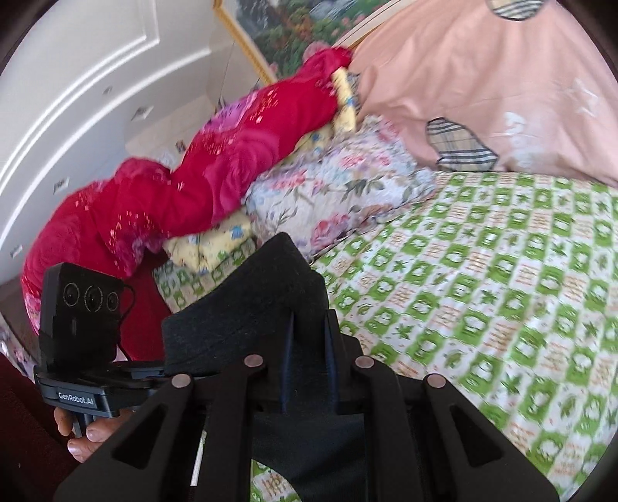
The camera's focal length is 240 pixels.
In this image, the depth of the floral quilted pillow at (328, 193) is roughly 50.1 cm.
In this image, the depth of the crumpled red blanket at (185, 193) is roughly 43.4 cm.
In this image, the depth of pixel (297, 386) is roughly 12.0 cm.
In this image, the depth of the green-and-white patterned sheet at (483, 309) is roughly 22.4 cm.
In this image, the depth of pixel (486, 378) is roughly 16.5 cm.
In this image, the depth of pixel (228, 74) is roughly 150.1 cm.
